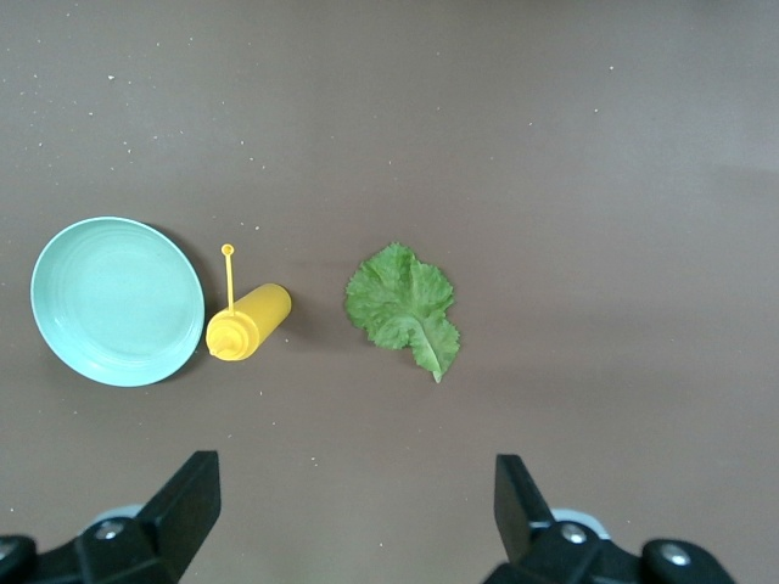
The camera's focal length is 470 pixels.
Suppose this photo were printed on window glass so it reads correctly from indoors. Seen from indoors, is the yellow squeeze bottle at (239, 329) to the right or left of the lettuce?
left
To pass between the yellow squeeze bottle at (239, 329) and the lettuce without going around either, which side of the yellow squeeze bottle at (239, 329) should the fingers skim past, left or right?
right
